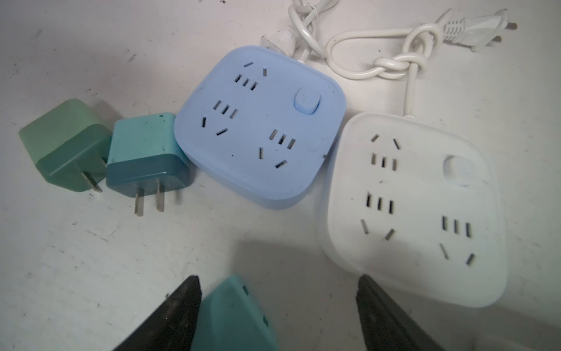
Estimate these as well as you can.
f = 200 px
[request] Should a person facing the camera turn right to look at the white socket block at pixel (412, 222)?
[reply] no
[request] In image coordinates where x increases rightward, what sign, positive or negative, does the horizontal displacement from the plug at pixel (67, 139) to the blue socket block at pixel (260, 117) have?
[reply] positive
[request] Which would be the incorrect pick if the instruction was 'take the one on the left in this view', the white socket block at pixel (412, 222) or the plug at pixel (67, 139)?
[reply] the white socket block
